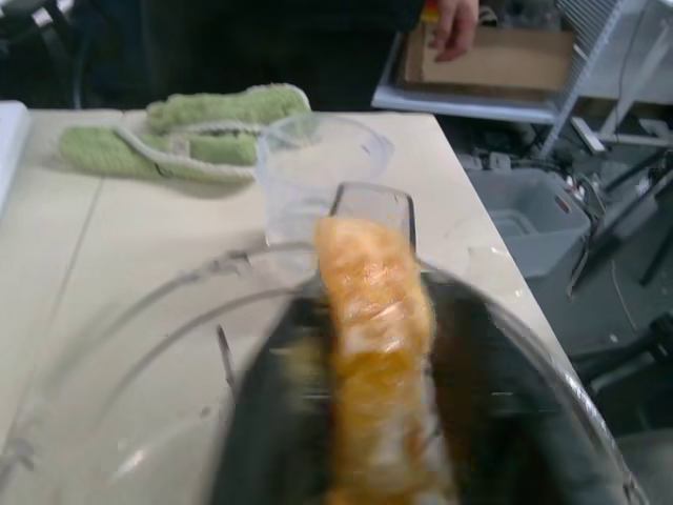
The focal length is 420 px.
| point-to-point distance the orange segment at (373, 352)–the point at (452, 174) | 0.426 metres |
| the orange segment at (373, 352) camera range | 0.068 metres |
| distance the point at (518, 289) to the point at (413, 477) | 0.330 metres |
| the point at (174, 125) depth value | 0.431 metres |
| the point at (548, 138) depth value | 1.362 metres |
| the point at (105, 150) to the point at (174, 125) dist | 0.072 metres |
